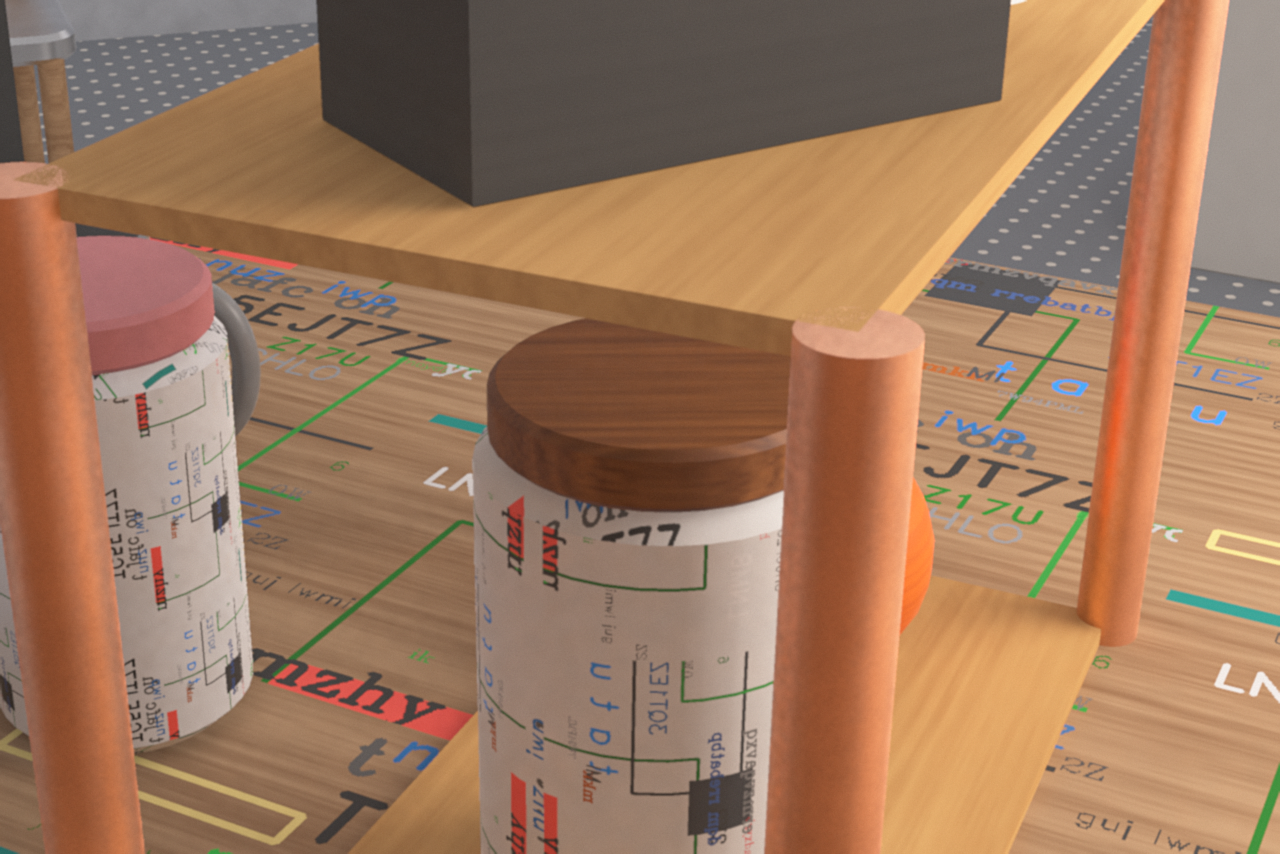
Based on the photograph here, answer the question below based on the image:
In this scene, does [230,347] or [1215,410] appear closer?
[230,347]

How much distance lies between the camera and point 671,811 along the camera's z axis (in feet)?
1.499

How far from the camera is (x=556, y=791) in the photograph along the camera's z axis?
462 mm

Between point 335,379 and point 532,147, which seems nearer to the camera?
point 532,147

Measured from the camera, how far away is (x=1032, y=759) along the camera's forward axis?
22.70 inches

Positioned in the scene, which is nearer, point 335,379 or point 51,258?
point 51,258

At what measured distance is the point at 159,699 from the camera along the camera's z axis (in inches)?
22.46

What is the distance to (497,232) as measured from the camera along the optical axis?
0.340 m

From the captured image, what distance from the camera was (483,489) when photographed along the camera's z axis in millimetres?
450

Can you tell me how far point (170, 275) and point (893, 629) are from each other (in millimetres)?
296

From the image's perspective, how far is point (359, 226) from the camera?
13.43 inches

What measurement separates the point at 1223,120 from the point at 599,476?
2.461 m

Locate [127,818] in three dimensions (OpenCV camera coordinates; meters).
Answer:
(-0.105, 0.080, 0.415)

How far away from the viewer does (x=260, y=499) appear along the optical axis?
72.3 centimetres

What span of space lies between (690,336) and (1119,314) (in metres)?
0.316

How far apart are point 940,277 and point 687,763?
1.685 feet

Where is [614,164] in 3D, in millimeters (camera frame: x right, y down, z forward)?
(-5, -47, 363)
